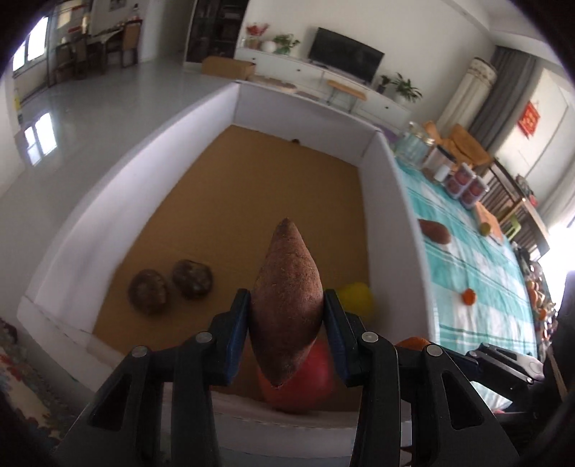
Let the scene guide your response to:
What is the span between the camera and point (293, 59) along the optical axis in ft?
6.783

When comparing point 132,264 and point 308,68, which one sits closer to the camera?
point 132,264

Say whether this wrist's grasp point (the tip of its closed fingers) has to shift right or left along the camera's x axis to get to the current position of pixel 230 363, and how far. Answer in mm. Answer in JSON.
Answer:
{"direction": "left", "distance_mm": 19}

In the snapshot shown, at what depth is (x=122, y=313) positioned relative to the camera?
0.535ft

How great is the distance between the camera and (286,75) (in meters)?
2.220

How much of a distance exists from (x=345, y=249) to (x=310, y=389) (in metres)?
0.197

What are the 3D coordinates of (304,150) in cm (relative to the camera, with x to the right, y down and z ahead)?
(3.9, -17.5, 41.9)

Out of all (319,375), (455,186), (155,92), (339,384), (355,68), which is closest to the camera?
(319,375)

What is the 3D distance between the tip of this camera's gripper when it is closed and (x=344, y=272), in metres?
0.159

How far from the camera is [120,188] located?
0.519 ft

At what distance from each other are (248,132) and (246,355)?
39.5 centimetres

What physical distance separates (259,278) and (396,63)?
3.116 metres

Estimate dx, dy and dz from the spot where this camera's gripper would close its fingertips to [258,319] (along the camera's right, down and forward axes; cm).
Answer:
(-1.2, 0.3, -3.3)

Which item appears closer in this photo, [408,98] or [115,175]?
[115,175]

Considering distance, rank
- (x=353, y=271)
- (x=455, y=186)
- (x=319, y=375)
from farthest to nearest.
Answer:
(x=455, y=186)
(x=353, y=271)
(x=319, y=375)

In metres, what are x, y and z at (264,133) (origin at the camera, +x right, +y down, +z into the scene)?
(-0.042, -0.213, 0.418)

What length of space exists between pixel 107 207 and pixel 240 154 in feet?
0.822

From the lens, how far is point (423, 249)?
0.196 meters

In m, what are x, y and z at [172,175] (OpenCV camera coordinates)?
(-0.148, -0.083, 0.258)

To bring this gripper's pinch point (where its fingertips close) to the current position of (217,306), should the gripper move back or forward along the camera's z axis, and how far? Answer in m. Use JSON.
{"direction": "forward", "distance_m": 0.072}

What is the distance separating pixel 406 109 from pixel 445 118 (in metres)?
0.541

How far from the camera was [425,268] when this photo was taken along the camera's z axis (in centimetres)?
18.0

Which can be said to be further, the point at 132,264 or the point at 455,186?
the point at 455,186

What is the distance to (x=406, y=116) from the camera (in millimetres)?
2210

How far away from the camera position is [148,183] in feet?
0.678

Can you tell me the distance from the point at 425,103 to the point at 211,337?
3273 mm

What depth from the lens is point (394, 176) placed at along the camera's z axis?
27.7 centimetres
